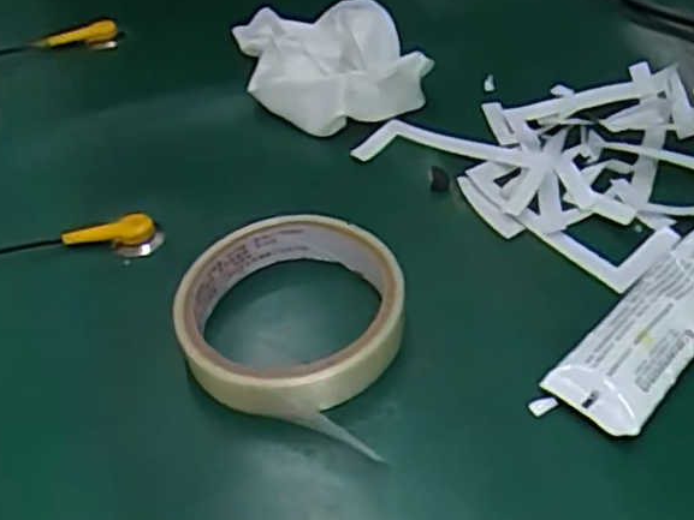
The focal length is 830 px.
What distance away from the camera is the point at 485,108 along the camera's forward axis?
18.02 inches

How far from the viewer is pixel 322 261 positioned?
0.380 metres

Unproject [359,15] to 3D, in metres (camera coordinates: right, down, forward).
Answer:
(0.007, -0.147, 0.493)

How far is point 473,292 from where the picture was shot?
14.24 inches

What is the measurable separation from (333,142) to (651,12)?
0.750 feet

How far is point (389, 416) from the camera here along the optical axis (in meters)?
0.322

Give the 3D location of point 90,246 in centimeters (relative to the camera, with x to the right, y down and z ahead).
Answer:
(-11.9, -0.6, 39.7)

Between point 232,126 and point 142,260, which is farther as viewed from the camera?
point 232,126

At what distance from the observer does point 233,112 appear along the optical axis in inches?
18.25

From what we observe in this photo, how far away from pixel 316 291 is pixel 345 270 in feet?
0.055

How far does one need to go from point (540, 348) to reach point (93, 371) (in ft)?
0.695

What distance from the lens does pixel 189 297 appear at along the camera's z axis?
0.343m

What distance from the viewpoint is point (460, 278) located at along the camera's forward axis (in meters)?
0.371

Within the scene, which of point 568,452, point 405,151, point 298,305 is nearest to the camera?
point 568,452

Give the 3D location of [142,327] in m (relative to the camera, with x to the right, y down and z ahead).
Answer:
(-0.097, 0.032, 0.406)

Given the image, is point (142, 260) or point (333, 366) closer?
point (333, 366)

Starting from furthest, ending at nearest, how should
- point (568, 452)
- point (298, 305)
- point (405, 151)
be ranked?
point (405, 151)
point (298, 305)
point (568, 452)

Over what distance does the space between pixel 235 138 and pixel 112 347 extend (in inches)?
5.05

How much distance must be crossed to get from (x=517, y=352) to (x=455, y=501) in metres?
0.069

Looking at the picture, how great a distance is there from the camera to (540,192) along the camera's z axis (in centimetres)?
39.3

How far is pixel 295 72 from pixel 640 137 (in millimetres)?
187

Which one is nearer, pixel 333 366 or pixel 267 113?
pixel 333 366

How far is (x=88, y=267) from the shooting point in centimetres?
39.8
